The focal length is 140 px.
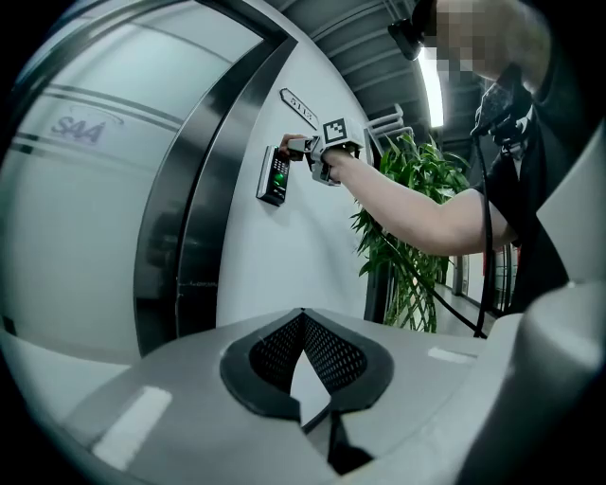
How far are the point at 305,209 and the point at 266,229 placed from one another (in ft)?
0.634

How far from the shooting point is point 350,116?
109.4cm

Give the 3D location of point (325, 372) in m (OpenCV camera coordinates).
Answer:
(0.014, 0.083, 0.070)

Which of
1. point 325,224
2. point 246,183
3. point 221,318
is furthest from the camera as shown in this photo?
point 325,224

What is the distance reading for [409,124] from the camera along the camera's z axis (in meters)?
1.661

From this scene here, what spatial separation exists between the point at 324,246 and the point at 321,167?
13.93 inches

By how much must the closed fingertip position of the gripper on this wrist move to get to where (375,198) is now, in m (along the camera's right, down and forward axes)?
(0.142, -0.141, 0.164)

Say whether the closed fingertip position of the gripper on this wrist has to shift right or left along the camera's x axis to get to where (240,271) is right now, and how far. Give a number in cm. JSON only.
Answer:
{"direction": "left", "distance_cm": 16.8}

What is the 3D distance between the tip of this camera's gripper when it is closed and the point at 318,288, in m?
0.488

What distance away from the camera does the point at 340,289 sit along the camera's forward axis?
0.706m

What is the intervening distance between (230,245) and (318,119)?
31.72 inches

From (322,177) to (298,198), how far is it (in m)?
0.179

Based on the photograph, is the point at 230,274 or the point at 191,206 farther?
the point at 230,274

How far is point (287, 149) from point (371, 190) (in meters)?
0.266

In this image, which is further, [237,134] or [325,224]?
[325,224]

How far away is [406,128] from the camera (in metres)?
1.472

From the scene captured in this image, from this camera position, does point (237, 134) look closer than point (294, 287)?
Yes

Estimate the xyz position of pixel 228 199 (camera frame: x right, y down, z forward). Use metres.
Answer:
(-0.170, -0.094, 0.297)

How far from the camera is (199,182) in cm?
25.0

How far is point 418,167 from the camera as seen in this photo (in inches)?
16.82

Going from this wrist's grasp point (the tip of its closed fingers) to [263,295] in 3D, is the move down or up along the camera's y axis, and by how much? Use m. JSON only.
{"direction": "down", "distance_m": 0.104}

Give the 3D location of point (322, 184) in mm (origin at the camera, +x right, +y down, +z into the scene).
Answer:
(87, -260, 631)

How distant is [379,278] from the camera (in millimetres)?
1183

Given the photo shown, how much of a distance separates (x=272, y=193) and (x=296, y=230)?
0.161 m

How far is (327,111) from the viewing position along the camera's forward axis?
744 millimetres

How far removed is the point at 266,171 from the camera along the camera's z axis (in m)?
0.383

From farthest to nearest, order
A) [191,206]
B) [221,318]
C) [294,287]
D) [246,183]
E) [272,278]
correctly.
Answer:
1. [294,287]
2. [272,278]
3. [246,183]
4. [221,318]
5. [191,206]
